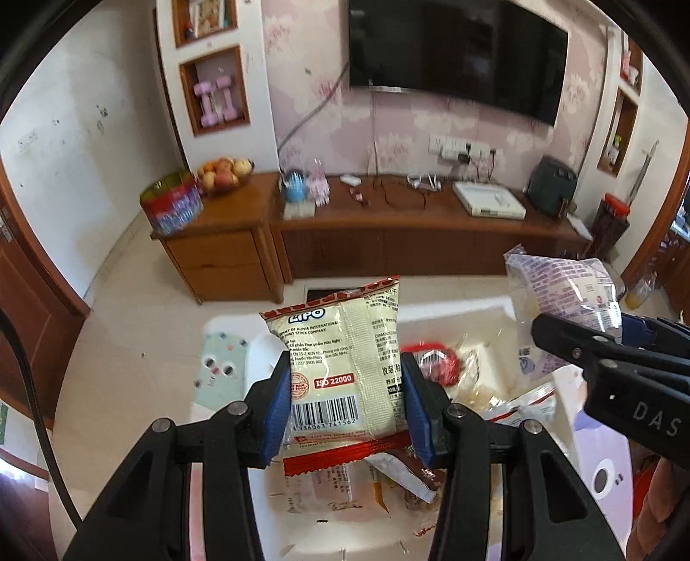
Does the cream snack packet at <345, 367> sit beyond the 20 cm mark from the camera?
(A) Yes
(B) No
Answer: (B) No
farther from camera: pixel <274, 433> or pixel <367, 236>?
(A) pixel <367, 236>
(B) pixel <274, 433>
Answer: (A) pixel <367, 236>
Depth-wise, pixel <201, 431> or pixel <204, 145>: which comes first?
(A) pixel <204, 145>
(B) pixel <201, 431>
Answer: (B) pixel <201, 431>
